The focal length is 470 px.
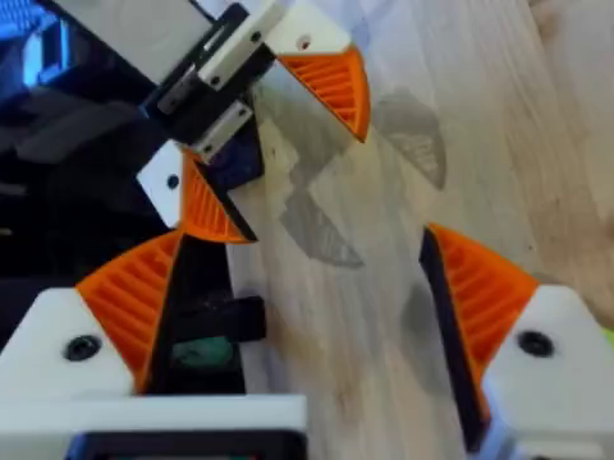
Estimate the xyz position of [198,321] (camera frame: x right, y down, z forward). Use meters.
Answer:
(-0.108, 0.092, 0.468)

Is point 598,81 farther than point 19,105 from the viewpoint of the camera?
No

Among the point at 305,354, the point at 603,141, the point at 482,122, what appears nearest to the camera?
the point at 603,141

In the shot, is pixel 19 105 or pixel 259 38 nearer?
pixel 259 38

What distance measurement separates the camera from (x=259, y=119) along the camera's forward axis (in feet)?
1.745

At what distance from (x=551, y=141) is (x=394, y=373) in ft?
0.778

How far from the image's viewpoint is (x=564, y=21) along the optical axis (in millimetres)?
377

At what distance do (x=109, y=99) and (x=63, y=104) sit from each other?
1.90 inches

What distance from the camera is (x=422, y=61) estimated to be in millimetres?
435

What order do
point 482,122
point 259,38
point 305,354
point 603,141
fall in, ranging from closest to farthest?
point 259,38 < point 603,141 < point 482,122 < point 305,354

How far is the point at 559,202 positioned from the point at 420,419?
215 millimetres

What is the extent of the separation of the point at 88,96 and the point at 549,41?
397 millimetres

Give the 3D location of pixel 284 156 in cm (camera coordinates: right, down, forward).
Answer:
(-2.5, -8.0, 50.9)

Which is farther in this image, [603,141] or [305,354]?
[305,354]

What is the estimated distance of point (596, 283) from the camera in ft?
1.151

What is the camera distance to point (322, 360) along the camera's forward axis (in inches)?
18.20

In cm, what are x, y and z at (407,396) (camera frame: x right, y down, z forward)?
(8.8, 14.7, 41.6)

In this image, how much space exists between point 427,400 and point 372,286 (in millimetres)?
109

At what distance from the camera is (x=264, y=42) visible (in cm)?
30.6

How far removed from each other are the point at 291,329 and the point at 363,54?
0.290 metres

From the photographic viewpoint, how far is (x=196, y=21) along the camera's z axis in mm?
305

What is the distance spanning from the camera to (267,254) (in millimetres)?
509

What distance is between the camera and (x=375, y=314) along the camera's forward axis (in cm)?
43.8
